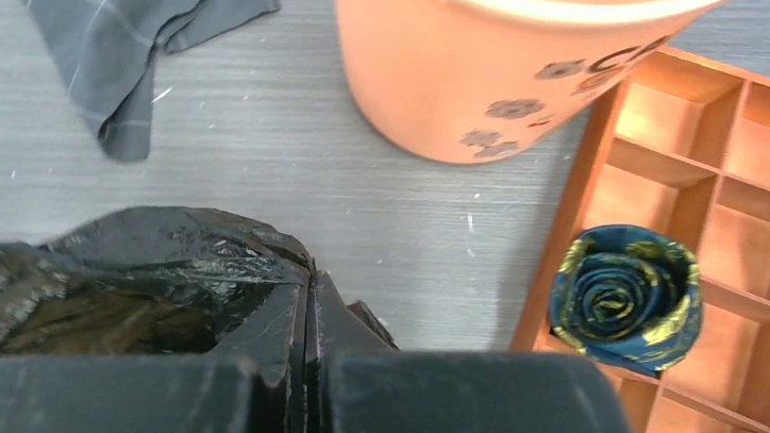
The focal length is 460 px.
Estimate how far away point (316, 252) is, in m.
0.403
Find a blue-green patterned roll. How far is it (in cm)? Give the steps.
Position in the image: (628, 306)
Edges: (611, 364), (647, 230)
Size in pixels = √((647 - 611)² + (364 - 230)²) = 139 px
Physical size ≈ 9.4 cm
Depth = focal length × physical size / size in pixels = 460 × 9.4 / 139 = 31.1 cm
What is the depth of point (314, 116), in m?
0.429
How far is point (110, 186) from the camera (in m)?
0.429
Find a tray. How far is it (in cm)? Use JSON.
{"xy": [671, 173], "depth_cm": 37.1}
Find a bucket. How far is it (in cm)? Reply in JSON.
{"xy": [486, 48], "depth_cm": 21.4}
